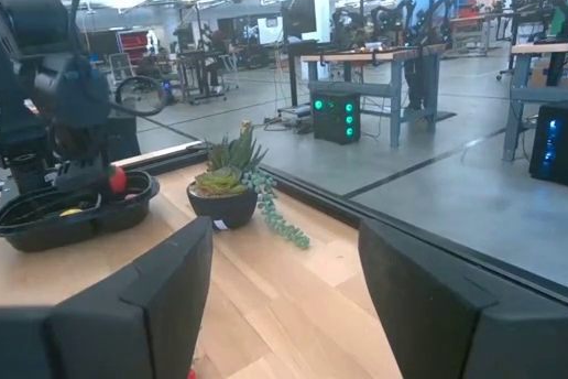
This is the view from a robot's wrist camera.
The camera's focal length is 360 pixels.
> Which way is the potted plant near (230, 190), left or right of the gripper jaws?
Looks like left.
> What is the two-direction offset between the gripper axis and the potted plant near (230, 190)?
The gripper should go 4 centimeters left and 13 centimeters down.
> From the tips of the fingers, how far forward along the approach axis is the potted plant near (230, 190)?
Approximately 35 centimeters.
